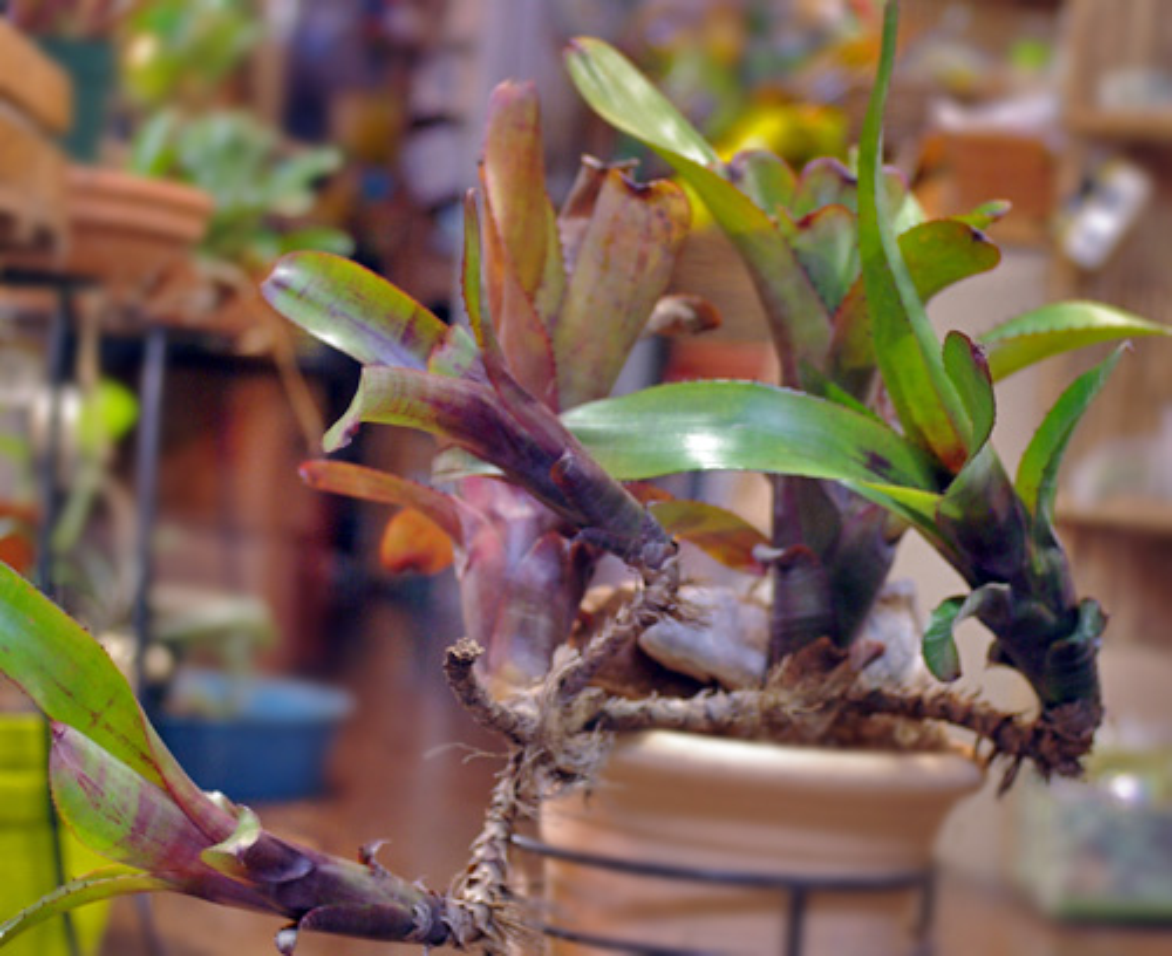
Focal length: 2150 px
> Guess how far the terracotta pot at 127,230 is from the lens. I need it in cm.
156.2
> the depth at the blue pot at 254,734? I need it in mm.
2430
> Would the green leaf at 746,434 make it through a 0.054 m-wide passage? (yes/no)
Yes.
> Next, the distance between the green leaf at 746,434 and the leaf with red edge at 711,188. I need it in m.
0.109
